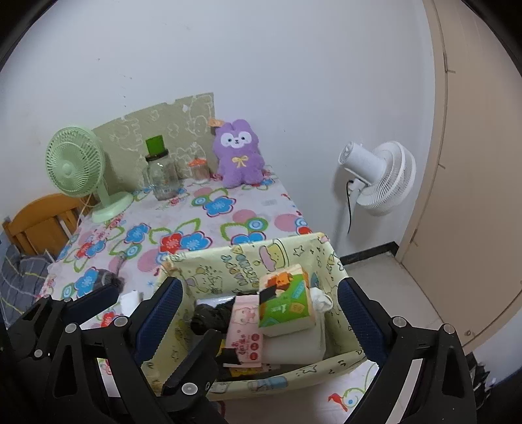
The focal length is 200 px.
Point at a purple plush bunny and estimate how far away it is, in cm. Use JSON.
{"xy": [240, 153], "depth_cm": 54.3}
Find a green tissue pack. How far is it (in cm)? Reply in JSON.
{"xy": [287, 303], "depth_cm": 18.3}
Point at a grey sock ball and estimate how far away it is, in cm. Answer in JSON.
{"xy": [108, 277], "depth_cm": 27.0}
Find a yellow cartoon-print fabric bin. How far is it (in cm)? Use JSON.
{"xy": [248, 261], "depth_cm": 23.6}
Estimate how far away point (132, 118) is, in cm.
50.6
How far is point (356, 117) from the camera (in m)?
0.65
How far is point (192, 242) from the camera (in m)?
0.39
